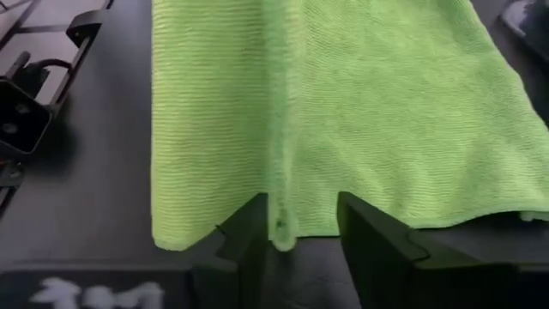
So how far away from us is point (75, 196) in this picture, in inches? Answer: Looks like 7.6 in.
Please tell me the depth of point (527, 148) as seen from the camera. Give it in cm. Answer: 16.4 cm from the camera.
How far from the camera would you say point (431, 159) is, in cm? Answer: Close to 17.3 cm.
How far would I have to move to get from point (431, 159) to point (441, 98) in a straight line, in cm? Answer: It comes to 5.0 cm.
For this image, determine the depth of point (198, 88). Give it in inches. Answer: About 4.4 in from the camera.
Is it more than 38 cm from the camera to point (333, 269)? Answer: no
